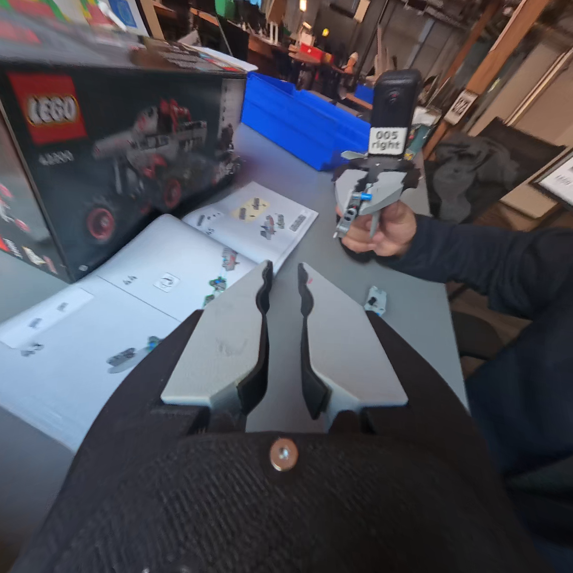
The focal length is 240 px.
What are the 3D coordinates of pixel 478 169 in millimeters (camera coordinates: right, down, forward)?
(842, -513, 1056)

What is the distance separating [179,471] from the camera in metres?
0.047

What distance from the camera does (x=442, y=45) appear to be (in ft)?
16.028

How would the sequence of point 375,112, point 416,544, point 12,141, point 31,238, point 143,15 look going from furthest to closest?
1. point 143,15
2. point 375,112
3. point 31,238
4. point 12,141
5. point 416,544

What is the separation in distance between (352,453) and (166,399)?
0.048 metres

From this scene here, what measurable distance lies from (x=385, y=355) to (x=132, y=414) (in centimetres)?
7.3

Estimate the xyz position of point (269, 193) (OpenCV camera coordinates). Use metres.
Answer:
(-0.029, -0.157, 0.407)

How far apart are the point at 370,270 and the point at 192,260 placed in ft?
0.806

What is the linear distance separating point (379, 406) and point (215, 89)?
0.310 m

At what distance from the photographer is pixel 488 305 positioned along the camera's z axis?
40.4 cm

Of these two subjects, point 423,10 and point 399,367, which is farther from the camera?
point 423,10

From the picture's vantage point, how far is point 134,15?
29.5 cm

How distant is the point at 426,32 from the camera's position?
484.3cm

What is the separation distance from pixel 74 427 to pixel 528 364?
407 millimetres

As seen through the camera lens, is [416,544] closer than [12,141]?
Yes

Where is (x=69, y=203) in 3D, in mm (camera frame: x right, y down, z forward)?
(-142, -55, 158)

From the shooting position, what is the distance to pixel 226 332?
0.084 m

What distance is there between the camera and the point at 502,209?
4.153 m

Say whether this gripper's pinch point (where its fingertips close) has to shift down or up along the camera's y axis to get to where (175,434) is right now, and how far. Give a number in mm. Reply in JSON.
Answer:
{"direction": "down", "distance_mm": 50}

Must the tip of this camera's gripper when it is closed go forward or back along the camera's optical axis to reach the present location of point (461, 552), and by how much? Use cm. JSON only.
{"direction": "back", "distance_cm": 11.4}

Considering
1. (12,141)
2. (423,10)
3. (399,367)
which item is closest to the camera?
(399,367)

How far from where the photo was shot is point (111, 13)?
10.32 inches

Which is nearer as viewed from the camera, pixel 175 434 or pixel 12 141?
pixel 175 434

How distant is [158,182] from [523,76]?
712.5cm

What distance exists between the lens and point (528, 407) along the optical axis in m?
0.247

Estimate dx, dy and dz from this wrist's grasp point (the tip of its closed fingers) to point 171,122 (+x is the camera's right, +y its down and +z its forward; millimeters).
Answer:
(-99, -126, 55)

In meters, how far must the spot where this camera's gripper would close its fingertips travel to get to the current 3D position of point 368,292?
0.179
